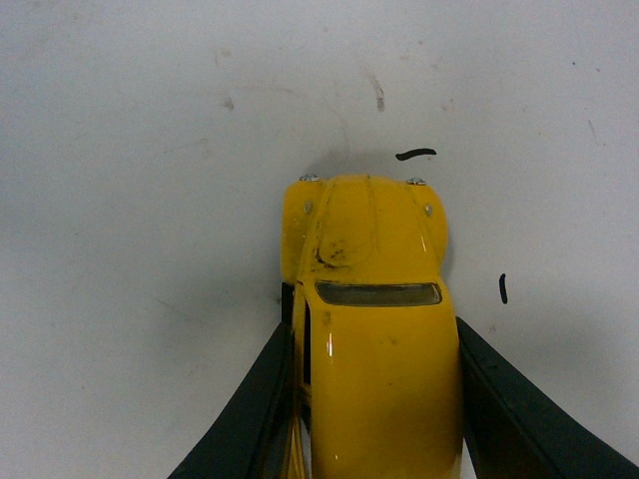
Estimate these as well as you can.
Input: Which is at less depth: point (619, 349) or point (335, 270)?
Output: Point (335, 270)
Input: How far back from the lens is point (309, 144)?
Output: 12.9 centimetres
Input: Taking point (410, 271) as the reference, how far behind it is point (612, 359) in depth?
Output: 3.7 centimetres
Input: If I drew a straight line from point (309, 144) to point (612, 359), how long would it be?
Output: 12.3 centimetres
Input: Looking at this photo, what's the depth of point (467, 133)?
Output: 14.0 centimetres
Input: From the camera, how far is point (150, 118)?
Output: 12.4 centimetres
